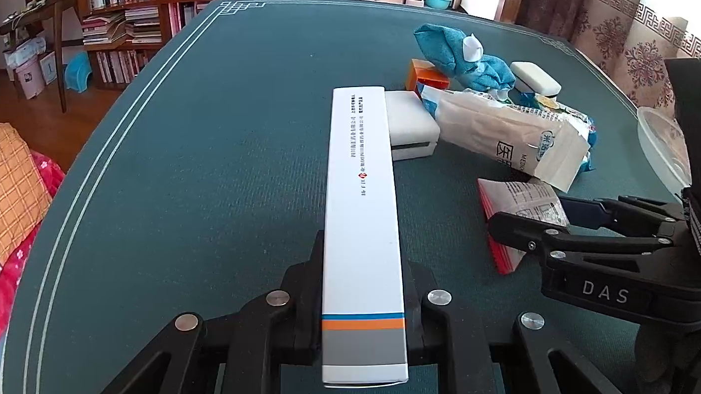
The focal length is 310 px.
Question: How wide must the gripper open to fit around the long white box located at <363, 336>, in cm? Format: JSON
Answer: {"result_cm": 2.1}

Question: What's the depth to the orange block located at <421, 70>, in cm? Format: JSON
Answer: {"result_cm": 26.7}

